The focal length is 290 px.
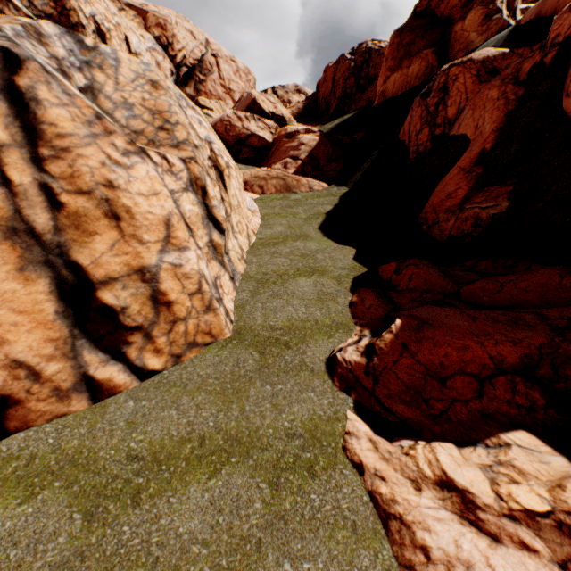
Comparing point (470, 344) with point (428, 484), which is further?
point (470, 344)

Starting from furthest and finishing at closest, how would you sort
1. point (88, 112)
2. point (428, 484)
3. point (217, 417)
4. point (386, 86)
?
1. point (386, 86)
2. point (88, 112)
3. point (217, 417)
4. point (428, 484)

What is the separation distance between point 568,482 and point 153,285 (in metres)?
8.73

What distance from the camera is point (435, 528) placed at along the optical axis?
4305 millimetres

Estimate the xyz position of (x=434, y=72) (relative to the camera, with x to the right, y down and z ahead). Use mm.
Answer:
(12870, -18435, 24734)

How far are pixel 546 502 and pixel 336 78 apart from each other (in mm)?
55118

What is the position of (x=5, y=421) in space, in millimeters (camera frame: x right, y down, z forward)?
(-5285, 2571, 5395)

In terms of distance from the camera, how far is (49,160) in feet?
19.6

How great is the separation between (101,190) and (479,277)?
10.7 metres

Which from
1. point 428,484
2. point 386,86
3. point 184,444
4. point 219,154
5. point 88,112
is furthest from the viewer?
point 386,86

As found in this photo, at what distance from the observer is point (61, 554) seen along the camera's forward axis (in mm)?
4234

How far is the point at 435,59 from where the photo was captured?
24.3 metres

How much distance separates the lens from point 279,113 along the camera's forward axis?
30.4m

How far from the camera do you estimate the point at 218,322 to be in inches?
310

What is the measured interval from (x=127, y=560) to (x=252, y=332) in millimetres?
4945

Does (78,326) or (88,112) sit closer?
(78,326)

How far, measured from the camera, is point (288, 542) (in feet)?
14.2

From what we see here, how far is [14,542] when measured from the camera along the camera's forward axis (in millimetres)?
4289

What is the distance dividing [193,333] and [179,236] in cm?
257

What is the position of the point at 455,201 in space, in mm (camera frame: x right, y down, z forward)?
(6823, -3385, 11461)

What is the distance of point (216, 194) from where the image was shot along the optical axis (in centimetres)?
940

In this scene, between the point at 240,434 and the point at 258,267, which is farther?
the point at 258,267

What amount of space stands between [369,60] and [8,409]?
55115 mm
